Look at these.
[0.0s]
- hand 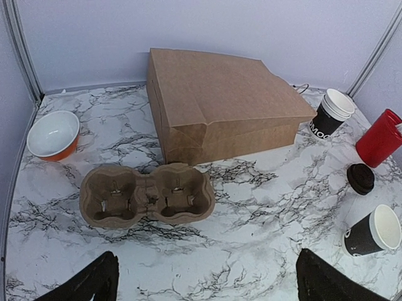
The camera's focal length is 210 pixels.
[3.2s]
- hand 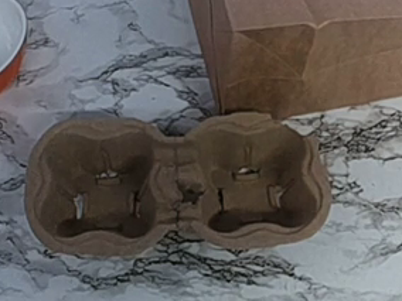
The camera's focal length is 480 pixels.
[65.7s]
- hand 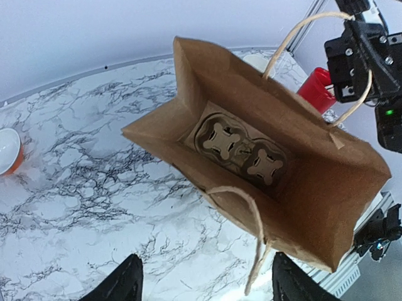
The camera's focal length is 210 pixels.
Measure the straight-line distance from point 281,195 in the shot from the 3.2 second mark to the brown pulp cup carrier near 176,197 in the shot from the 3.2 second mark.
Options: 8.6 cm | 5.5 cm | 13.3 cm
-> 8.6 cm
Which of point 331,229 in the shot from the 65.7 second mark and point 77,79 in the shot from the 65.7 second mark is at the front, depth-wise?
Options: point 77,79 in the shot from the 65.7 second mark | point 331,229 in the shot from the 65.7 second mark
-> point 331,229 in the shot from the 65.7 second mark
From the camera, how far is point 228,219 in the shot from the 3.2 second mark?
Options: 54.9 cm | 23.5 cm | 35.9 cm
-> 35.9 cm
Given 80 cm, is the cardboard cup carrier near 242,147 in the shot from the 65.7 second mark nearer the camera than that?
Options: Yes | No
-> Yes
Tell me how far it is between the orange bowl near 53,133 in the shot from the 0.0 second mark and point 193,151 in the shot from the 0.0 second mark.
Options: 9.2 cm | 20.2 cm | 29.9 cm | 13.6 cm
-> 29.9 cm
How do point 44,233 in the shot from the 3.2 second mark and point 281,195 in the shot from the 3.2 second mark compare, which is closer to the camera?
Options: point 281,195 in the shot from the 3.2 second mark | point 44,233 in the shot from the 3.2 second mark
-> point 44,233 in the shot from the 3.2 second mark
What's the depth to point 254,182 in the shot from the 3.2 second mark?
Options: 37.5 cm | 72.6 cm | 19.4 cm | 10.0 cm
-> 37.5 cm
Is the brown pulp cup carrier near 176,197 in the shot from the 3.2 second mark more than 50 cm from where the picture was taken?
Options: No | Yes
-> No
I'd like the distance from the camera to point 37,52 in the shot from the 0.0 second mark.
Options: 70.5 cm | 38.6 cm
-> 38.6 cm
